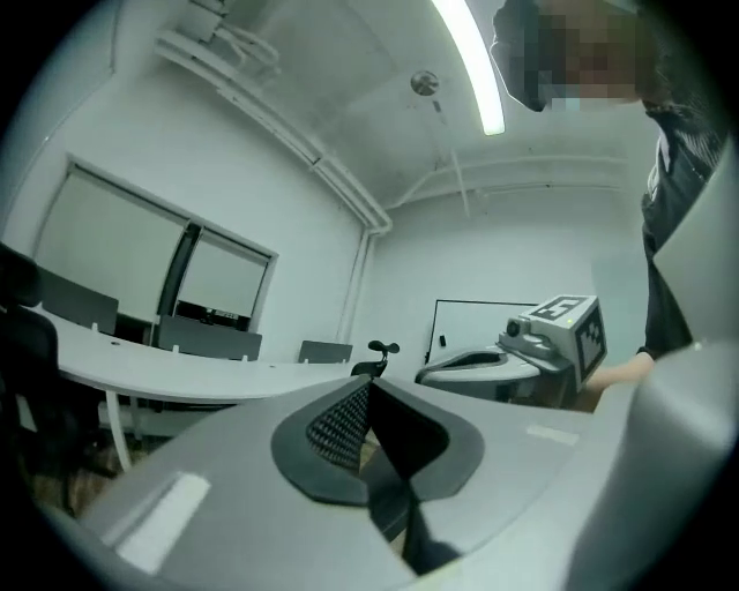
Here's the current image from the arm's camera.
Is the spot at pixel 373,297 nearer to the camera than the spot at pixel 312,240, or the other way round?

The spot at pixel 312,240.

Distance of the spot at pixel 500,396 from camera < 4 centimetres?

No.

How far into the scene is the spot at pixel 416,222, counting from the camera? Write numbers in words.

Two hundred sixty-four centimetres.

